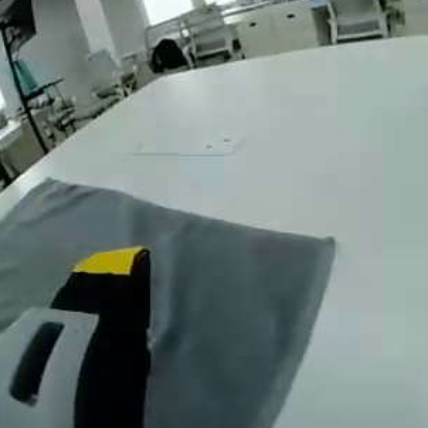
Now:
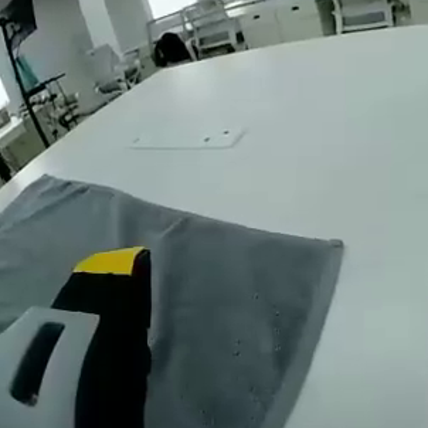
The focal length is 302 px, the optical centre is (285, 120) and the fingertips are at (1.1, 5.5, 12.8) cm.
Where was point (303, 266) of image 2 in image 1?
[299, 262]
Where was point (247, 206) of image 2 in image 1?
[248, 207]
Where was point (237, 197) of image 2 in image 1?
[238, 200]
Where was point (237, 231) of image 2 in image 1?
[239, 231]
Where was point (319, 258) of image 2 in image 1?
[313, 254]
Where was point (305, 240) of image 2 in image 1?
[302, 237]
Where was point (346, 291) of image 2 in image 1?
[338, 284]
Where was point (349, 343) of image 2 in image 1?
[341, 331]
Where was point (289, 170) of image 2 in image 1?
[286, 175]
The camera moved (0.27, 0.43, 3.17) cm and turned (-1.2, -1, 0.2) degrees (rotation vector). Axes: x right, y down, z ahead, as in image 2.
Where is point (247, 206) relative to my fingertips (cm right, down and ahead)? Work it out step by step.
In image 1: (248, 207)
Lens distortion: small
Corrected for the turn = (248, 207) rotated by (1.2, 1, -0.2) degrees = (254, 200)
Disparity in x = 254 - 247 = 7 px, too small to triangulate
Depth by eye: about 32.1 cm
Right of the camera: about -4.3 cm
Down from the camera: about 9.5 cm
Offset = (right, down, depth) - fingertips = (-4.3, 9.5, 32.1) - (1.1, 5.5, 12.8) = (-5.4, 4.0, 19.3) cm
Between the fingers? no
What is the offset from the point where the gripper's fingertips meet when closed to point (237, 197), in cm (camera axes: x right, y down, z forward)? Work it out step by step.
In image 1: (238, 200)
Lens distortion: small
Corrected for the turn = (238, 200) rotated by (1.2, 1, -0.2) degrees = (244, 193)
Disparity in x = 244 - 237 = 7 px, too small to triangulate
Depth by eye: about 33.8 cm
Right of the camera: about -5.6 cm
Down from the camera: about 9.0 cm
Offset = (right, down, depth) - fingertips = (-5.6, 9.0, 33.8) - (1.1, 5.5, 12.8) = (-6.7, 3.5, 21.0) cm
Between the fingers? no
